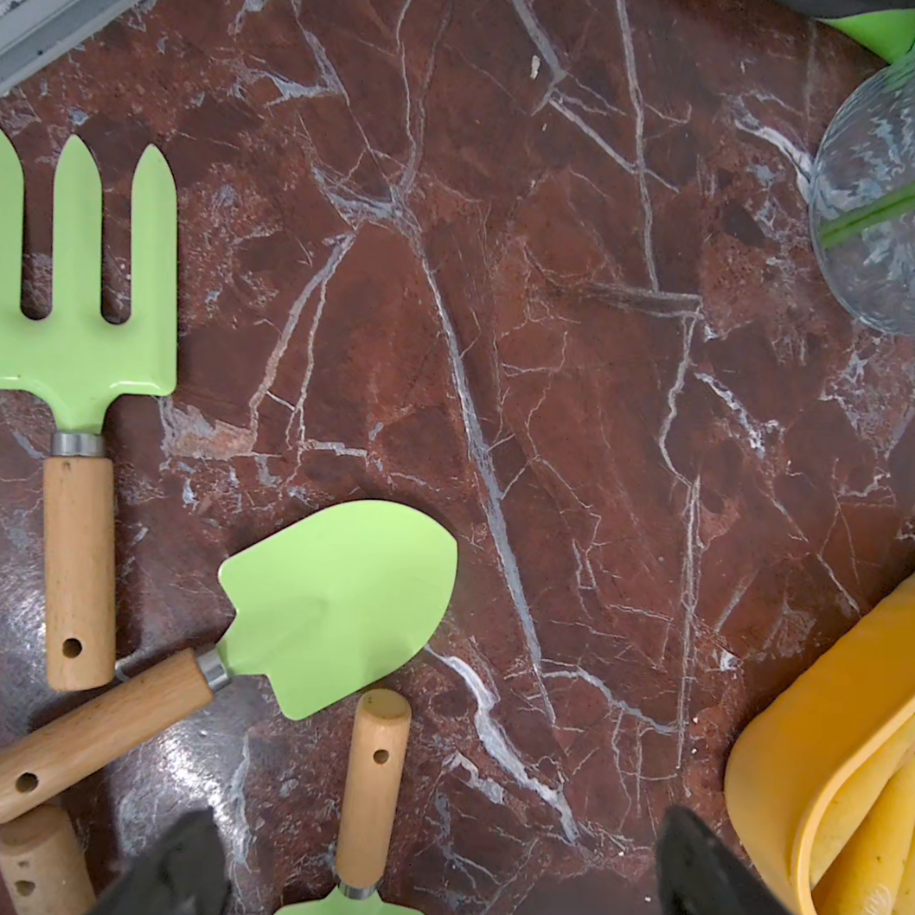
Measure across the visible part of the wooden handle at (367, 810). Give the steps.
Actual size ~ 8.7 cm
Edges: (355, 888), (388, 689)
Apparent size = sqrt((388 - 355)**2 + (888 - 689)**2) = 202 px
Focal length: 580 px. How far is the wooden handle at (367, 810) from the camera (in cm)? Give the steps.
Depth = focal length * actual size / apparent size = 580 * 8.7 / 202 = 25.0 cm
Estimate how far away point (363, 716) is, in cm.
24.6
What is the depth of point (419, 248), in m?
0.25
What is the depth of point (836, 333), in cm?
30.2
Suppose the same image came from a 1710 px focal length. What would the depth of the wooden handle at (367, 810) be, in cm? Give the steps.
Depth = focal length * actual size / apparent size = 1710 * 8.7 / 202 = 73.6 cm
